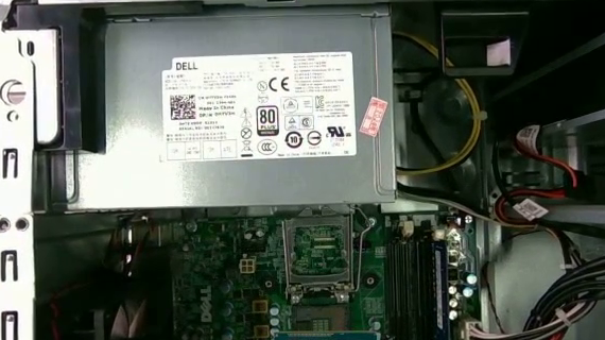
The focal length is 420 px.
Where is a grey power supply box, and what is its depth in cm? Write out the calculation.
Position in the image: (238, 103)
Endpoints: (106, 111), (382, 104)
Size in the image = √((382 - 106)² + (111 - 104)²) = 276 px
Actual size ≈ 11.2 cm
Distance from the camera = focal length × actual size / size in the image = 420 × 11.2 / 276 = 17.0 cm
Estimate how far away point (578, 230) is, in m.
0.24
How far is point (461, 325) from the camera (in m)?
0.29
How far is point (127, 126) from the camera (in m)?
0.17
